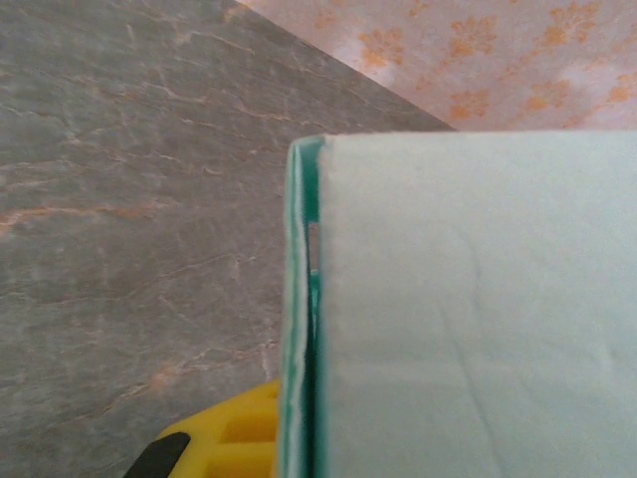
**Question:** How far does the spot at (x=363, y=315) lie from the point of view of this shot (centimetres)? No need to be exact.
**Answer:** 6

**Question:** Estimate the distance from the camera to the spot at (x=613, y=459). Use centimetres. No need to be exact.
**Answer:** 5

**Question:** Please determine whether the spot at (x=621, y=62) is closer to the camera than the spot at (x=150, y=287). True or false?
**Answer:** false

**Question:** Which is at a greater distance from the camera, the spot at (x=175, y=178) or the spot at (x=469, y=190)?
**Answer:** spot at (x=175, y=178)

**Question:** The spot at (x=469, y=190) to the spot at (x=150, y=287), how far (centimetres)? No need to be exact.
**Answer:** 20

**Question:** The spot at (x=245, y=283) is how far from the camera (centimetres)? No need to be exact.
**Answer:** 26

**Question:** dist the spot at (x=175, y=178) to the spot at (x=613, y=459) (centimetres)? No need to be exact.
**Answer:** 26

